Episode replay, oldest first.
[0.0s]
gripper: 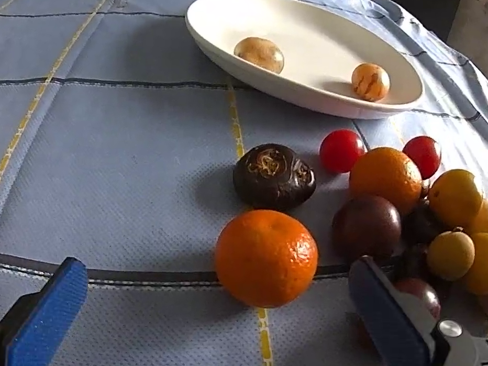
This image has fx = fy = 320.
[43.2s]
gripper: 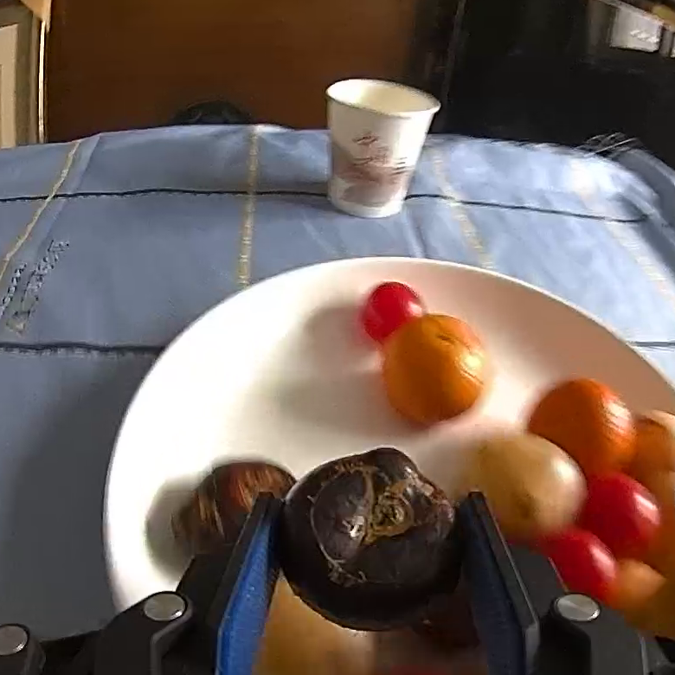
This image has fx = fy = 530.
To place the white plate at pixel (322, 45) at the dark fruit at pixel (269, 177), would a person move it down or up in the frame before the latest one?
Down
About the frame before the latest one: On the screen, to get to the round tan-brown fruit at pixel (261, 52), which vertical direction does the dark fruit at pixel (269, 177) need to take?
Up
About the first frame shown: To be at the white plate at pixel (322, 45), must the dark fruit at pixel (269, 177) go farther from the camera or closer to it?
Farther
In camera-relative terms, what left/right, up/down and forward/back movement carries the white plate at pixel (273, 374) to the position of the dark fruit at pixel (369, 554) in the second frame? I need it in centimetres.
Right: 4.2 centimetres, down: 3.7 centimetres, back: 12.7 centimetres
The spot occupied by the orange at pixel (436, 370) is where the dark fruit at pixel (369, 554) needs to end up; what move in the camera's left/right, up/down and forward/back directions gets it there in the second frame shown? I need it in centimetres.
Right: 2.7 centimetres, up: 3.8 centimetres, forward: 10.5 centimetres
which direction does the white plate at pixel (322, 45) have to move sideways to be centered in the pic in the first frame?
Left
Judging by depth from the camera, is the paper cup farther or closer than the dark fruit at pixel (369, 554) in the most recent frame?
Farther
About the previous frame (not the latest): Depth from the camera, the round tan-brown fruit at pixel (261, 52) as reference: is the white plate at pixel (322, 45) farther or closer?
Farther
